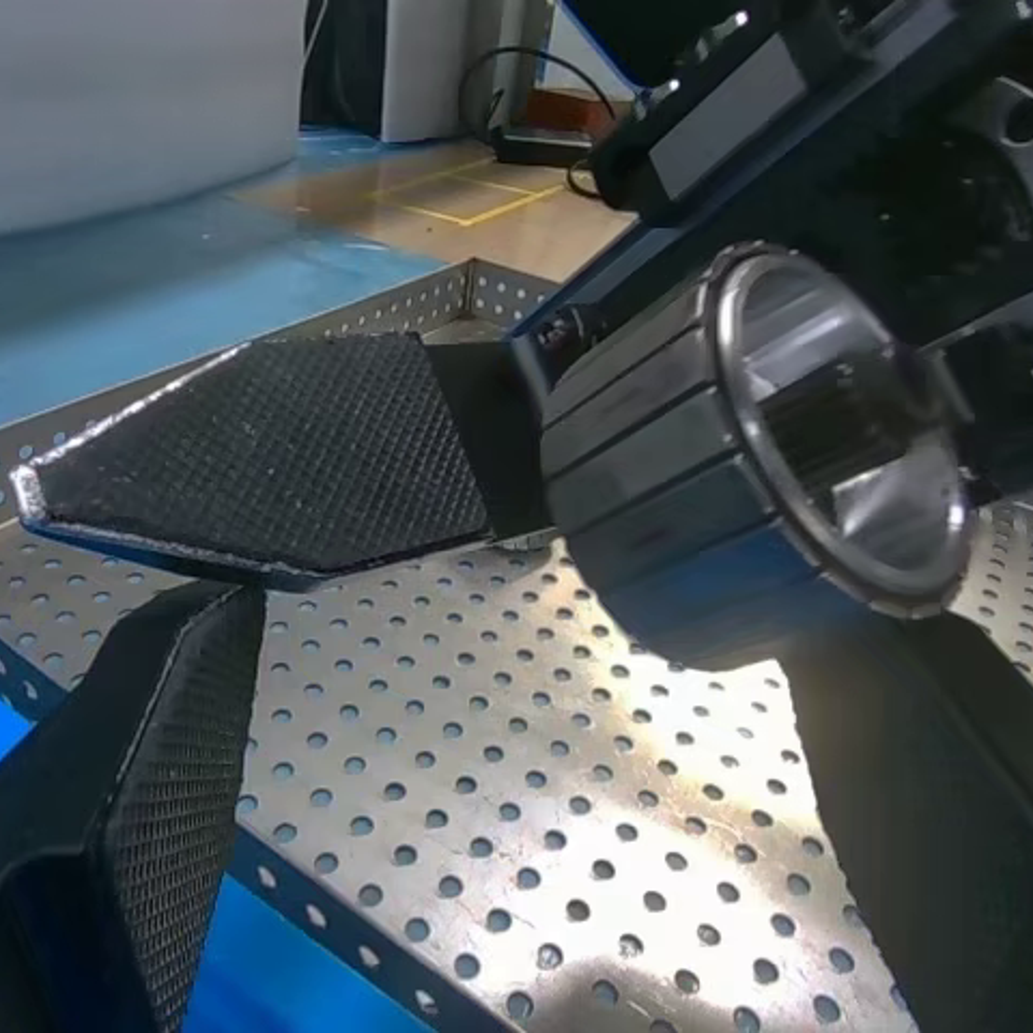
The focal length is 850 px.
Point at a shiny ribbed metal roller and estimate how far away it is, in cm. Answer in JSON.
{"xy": [752, 468], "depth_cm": 6.4}
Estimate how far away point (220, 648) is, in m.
0.087
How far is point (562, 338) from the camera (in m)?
0.115
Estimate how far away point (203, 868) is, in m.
0.076
